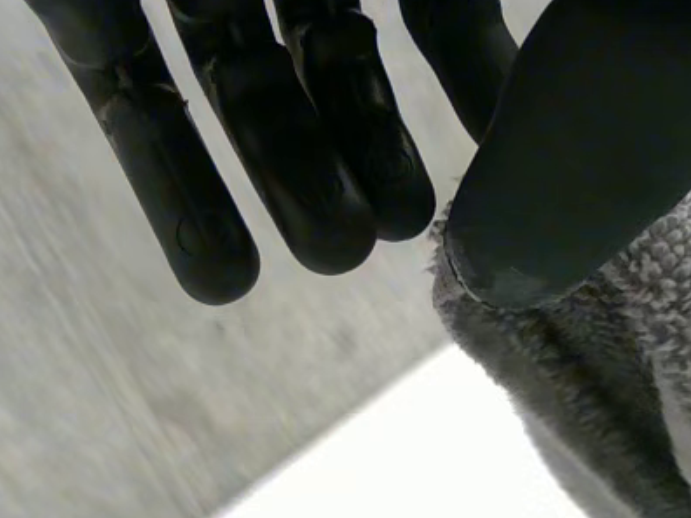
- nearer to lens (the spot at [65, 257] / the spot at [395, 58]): the spot at [65, 257]
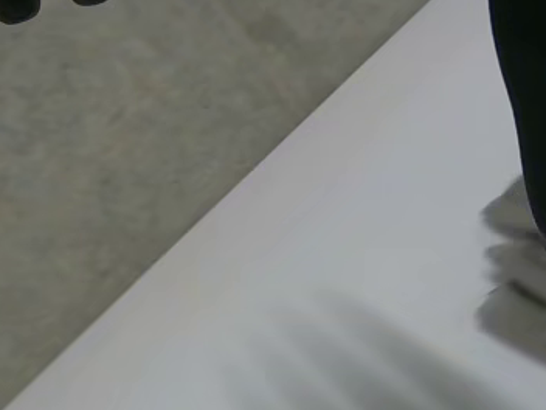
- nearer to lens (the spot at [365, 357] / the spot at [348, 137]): the spot at [365, 357]
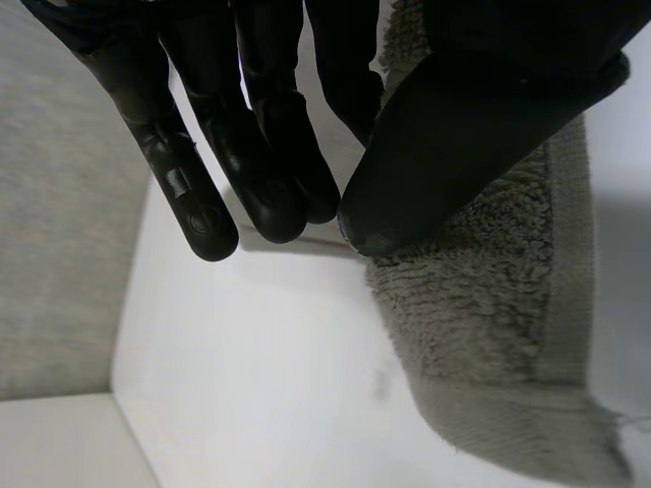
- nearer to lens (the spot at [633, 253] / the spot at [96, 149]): the spot at [633, 253]
